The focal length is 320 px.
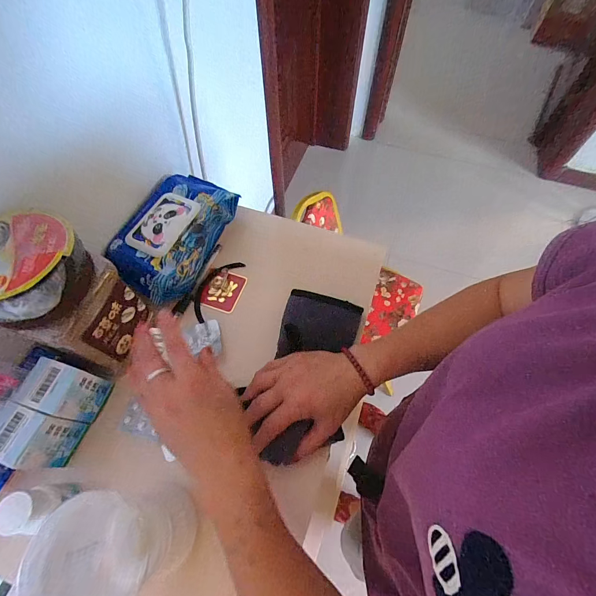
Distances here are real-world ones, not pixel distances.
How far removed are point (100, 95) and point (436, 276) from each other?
1.488m

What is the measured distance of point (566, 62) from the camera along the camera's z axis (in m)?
1.405

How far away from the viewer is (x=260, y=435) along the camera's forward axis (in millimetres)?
317

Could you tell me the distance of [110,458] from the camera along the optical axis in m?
0.369

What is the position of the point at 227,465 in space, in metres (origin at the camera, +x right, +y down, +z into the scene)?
(-0.055, 0.131, 0.253)

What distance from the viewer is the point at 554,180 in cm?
161.0

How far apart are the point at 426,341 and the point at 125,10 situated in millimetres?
506

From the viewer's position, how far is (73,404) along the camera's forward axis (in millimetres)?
320

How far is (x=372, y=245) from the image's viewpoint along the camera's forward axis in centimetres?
48.4

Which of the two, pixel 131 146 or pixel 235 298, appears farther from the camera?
pixel 131 146

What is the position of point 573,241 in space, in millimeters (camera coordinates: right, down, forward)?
(233, -48, 275)

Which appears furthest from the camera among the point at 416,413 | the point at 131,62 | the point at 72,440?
the point at 131,62

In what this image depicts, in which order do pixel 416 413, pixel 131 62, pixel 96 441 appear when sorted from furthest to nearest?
pixel 131 62, pixel 96 441, pixel 416 413

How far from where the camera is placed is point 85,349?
1.040ft

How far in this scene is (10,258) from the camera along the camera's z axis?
25.0cm

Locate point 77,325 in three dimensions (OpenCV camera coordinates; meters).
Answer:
(-0.201, 0.025, 0.296)

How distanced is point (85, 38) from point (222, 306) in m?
0.380

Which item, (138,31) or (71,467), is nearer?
(71,467)

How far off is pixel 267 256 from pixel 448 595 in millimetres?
390

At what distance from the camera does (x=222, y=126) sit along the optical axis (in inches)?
31.39

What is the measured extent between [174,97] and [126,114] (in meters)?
0.086

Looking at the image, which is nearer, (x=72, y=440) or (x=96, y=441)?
(x=72, y=440)

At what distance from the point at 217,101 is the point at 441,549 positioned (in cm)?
85.8
